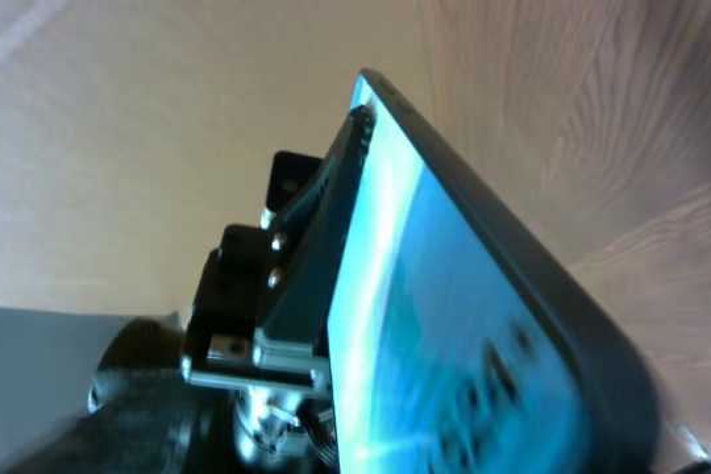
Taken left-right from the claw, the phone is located 3cm right.
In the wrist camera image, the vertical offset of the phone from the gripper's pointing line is 2cm up.
